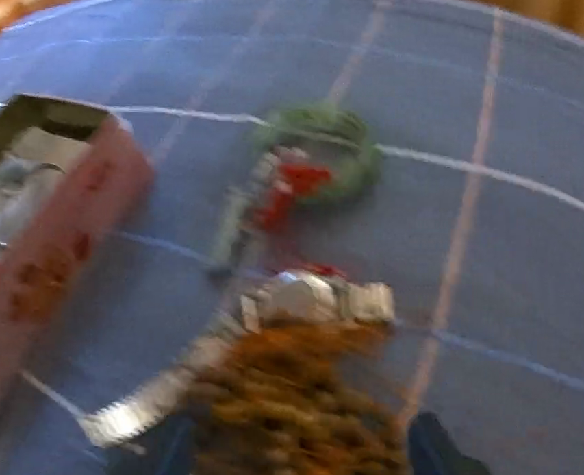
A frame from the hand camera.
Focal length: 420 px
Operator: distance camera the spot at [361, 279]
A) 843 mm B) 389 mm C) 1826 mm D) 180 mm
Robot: D) 180 mm
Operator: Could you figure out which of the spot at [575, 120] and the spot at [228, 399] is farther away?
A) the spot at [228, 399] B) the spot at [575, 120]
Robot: B) the spot at [575, 120]
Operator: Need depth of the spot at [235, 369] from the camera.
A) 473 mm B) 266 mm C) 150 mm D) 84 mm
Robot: C) 150 mm
